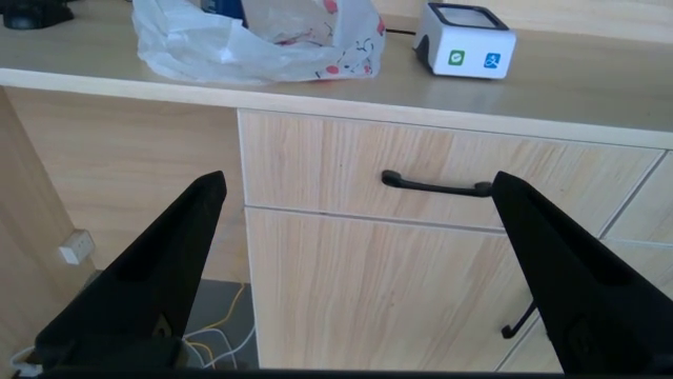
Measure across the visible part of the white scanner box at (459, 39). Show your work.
Actual span ≈ 12.8 cm
Opposite edges: (415, 36), (515, 45)
Span in the image = √((515 - 415)² + (45 - 36)²) = 100 px
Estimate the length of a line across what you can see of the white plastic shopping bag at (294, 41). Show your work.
Actual span ≈ 28.3 cm
Opposite edges: (139, 41), (384, 41)
Span in the image = 384 - 139 = 245 px
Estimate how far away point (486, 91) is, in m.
0.403
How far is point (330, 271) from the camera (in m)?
0.504
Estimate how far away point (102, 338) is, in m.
0.065
